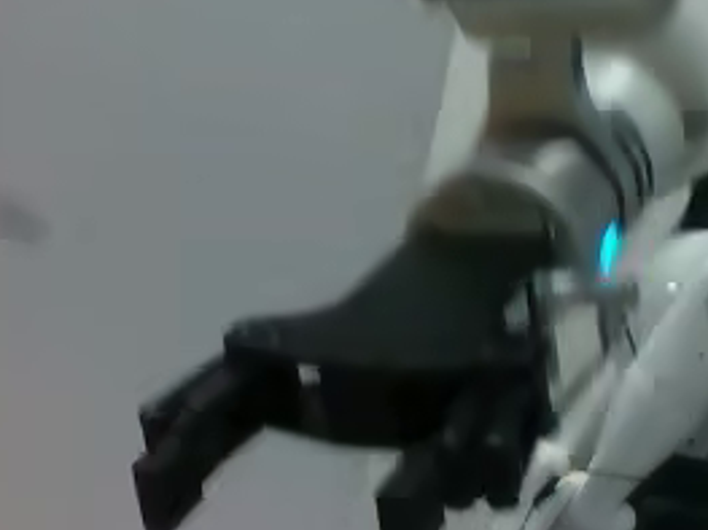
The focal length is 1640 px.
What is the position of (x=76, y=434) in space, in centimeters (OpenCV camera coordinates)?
(-13.9, 8.5, 82.7)

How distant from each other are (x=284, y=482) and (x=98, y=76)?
0.746ft

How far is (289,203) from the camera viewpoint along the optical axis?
0.83m

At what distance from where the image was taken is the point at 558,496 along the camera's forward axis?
6.354ft

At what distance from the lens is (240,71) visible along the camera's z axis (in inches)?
32.92

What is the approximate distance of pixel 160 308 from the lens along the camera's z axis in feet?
2.73

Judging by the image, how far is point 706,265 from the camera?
1922mm

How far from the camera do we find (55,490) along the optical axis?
32.50 inches

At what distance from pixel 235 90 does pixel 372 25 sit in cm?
7.8

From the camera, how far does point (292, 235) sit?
0.83 m

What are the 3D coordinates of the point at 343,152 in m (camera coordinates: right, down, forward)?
(-0.005, -0.058, 0.836)

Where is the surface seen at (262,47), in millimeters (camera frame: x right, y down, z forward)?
(-47, -112, 837)

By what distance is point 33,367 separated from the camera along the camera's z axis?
2.721ft

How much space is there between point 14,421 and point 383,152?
23.1cm

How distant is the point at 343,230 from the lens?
0.83 m
